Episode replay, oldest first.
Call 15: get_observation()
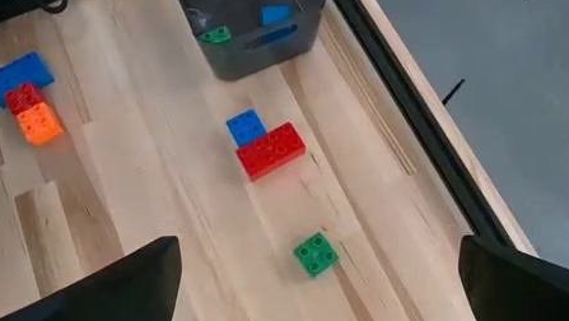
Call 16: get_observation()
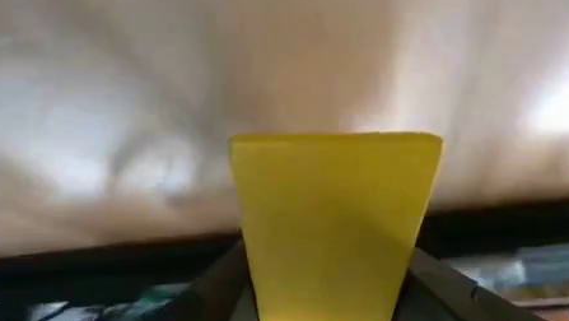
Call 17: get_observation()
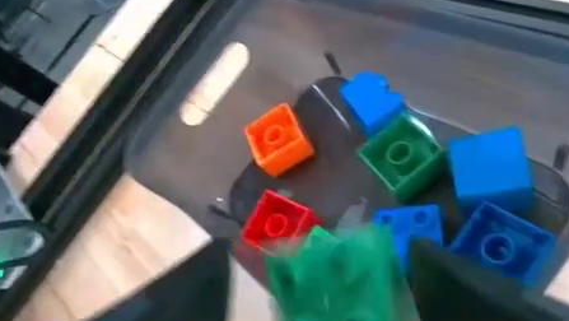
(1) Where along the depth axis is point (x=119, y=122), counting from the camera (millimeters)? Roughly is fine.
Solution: Along the camera's viewing axis, point (x=119, y=122) is 366 mm out.
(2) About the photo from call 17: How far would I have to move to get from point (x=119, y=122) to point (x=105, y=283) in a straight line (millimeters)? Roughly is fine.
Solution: From point (x=119, y=122) to point (x=105, y=283) it is 140 mm.
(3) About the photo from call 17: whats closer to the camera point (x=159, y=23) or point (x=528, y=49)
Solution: Measured from the camera, the closer of point (x=159, y=23) and point (x=528, y=49) is point (x=528, y=49).
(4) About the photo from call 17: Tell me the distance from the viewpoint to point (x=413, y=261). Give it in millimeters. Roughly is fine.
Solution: Relative to the camera, point (x=413, y=261) sits at a depth of 99 mm.
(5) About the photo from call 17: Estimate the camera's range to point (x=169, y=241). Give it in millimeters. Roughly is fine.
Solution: The z-distance from the camera to point (x=169, y=241) is 293 mm.
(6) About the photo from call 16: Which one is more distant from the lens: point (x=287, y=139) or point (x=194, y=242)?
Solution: Between point (x=287, y=139) and point (x=194, y=242), the object deeper in the scene is point (x=194, y=242).
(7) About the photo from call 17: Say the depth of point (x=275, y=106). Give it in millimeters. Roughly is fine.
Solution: Point (x=275, y=106) sits 286 mm from the camera.
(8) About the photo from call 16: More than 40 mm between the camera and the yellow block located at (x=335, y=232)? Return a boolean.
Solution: true
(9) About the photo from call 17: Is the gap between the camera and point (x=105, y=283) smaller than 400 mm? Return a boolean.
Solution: true
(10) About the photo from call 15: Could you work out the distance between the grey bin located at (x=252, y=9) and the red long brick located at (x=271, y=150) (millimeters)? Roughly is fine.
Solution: The Euclidean distance from the grey bin located at (x=252, y=9) to the red long brick located at (x=271, y=150) measures 186 mm.
